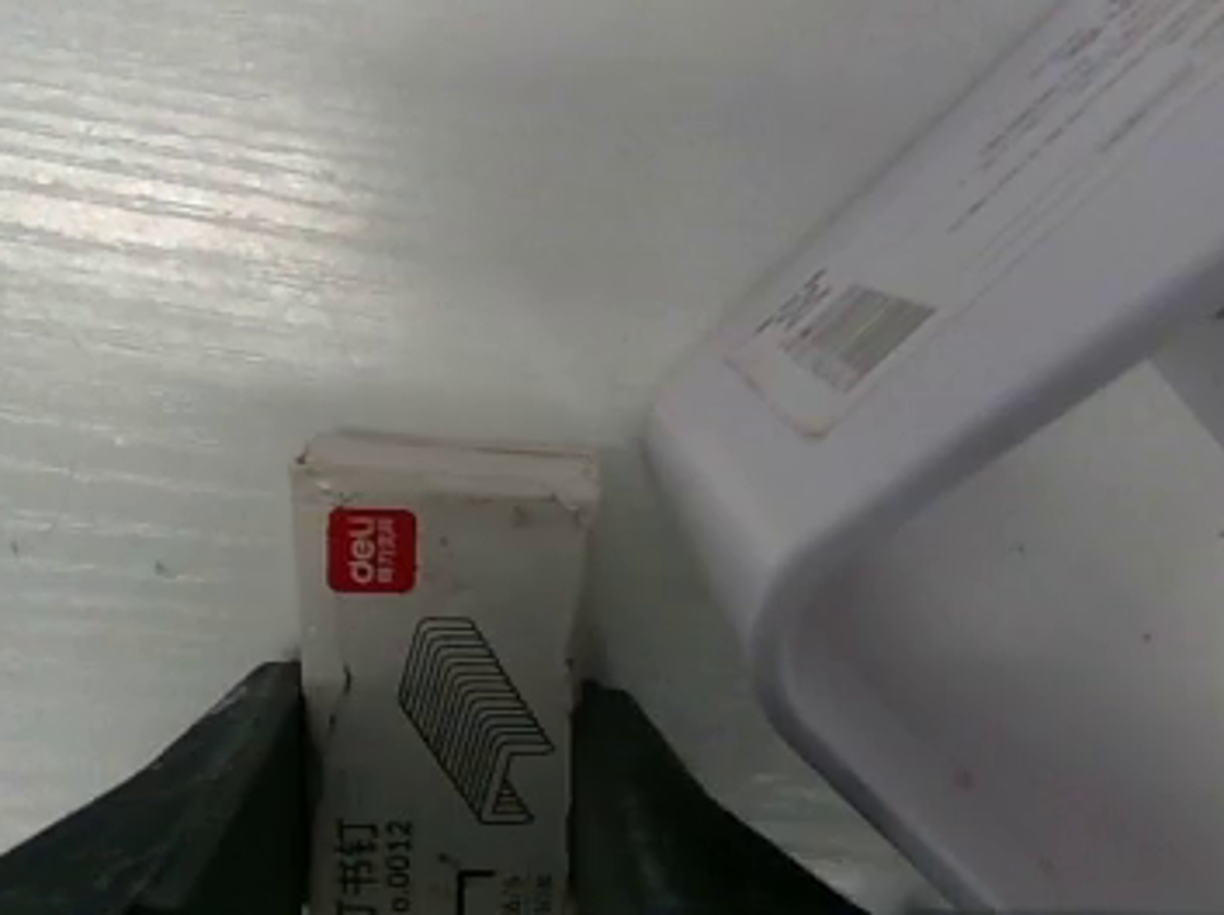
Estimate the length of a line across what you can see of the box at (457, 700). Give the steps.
Real size ≈ 2.6 cm
Opposite edges: (306, 700), (570, 700)
Size in pixels = 570 − 306 = 264 px
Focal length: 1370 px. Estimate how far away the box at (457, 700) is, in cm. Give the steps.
Distance from the camera = focal length × real size ÷ size in pixels = 1370 × 2.6 ÷ 264 = 13.5 cm
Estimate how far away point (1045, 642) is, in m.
0.148
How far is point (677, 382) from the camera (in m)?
0.139
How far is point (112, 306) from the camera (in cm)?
14.1
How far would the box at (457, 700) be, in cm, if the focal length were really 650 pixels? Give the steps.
Distance from the camera = focal length × real size ÷ size in pixels = 650 × 2.6 ÷ 264 = 6.4 cm
